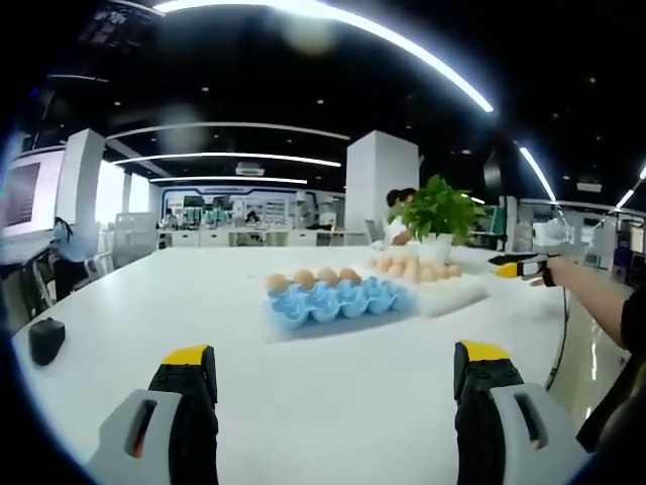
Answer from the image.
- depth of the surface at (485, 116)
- around 2272mm
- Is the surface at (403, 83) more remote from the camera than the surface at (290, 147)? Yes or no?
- no
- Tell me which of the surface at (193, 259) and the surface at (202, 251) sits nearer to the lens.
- the surface at (193, 259)
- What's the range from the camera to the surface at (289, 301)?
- around 300mm
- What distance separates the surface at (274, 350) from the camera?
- around 224mm
